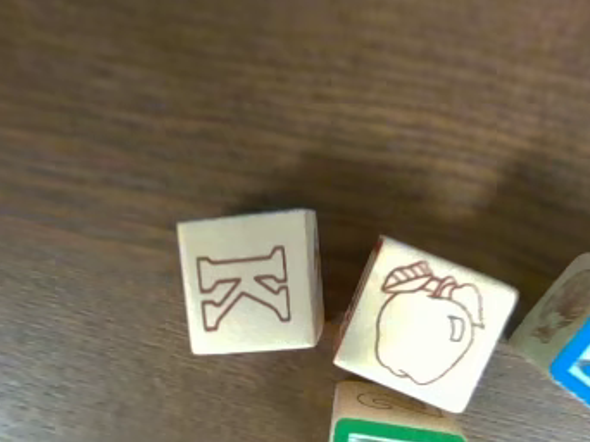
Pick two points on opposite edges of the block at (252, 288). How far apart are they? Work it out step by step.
Real size: about 3.0 cm
Opposite edges: (245, 216), (259, 350)
Size in the image = sqrt((259 - 245)^2 + (350 - 216)^2) = 135 px
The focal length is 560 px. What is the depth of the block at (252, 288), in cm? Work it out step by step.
Depth = focal length * real size / size in the image = 560 * 3.0 / 135 = 12.4 cm
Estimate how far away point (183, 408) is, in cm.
16.4
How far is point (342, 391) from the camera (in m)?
0.145
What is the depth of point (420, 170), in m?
0.146
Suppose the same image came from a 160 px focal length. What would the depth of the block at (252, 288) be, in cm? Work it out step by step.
Depth = focal length * real size / size in the image = 160 * 3.0 / 135 = 3.6 cm
